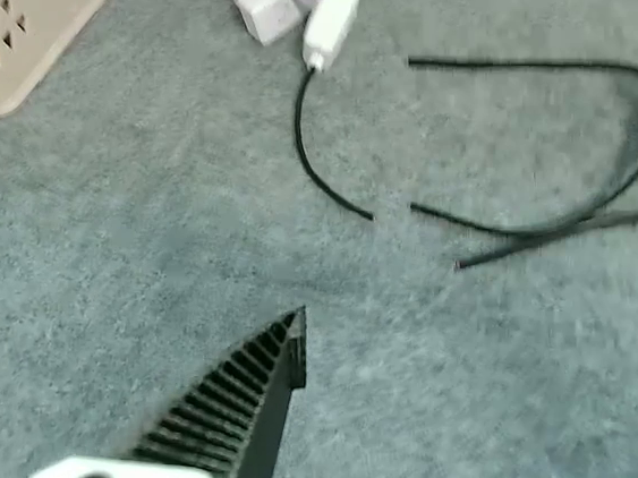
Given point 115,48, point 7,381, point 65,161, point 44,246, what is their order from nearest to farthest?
point 7,381 → point 44,246 → point 65,161 → point 115,48

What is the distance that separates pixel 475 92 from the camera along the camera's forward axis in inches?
11.73

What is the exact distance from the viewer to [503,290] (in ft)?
0.792

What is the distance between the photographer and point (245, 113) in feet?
1.064

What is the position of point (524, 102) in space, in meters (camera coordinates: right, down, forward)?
(0.115, -0.077, 0.288)

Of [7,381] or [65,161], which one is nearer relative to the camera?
[7,381]

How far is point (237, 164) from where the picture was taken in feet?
1.008

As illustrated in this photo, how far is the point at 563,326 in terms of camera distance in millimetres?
228

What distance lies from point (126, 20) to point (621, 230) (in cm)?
36.1

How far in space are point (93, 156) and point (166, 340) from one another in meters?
0.141

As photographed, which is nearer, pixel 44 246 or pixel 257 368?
pixel 257 368

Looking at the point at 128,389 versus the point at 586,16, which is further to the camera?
the point at 586,16

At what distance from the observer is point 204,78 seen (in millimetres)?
346

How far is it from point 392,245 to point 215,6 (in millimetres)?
236

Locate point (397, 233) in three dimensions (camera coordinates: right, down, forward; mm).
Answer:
(41, -3, 266)

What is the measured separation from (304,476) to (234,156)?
182mm

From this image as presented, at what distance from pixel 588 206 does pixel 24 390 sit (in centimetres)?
30.1

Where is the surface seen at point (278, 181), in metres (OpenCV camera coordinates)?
(-0.023, -0.033, 0.296)

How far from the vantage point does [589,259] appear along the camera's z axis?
0.788 ft

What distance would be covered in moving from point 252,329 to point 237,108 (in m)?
0.148

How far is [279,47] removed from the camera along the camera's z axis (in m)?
0.346

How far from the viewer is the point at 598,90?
0.927ft

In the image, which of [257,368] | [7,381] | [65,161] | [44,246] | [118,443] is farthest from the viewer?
[65,161]
